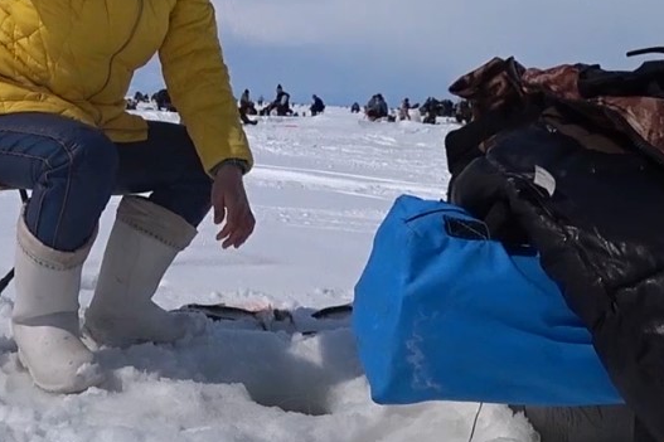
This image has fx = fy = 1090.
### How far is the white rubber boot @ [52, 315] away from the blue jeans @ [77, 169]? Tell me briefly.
Going straight from the white rubber boot @ [52, 315] to the blue jeans @ [77, 169] covers 28 centimeters.

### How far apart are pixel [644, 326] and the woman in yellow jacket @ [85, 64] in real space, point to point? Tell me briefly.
The straight-line distance between pixel [644, 326] and the woman in yellow jacket @ [85, 64] is 119 centimeters.

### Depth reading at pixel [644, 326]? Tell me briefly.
Pixel [644, 326] sits 133 centimeters from the camera.

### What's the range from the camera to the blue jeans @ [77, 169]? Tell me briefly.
From the viewpoint of this photo, the blue jeans @ [77, 169] is 199 centimeters away.

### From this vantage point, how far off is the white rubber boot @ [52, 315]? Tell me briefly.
The z-distance from the camera to the white rubber boot @ [52, 315] is 202 centimeters.

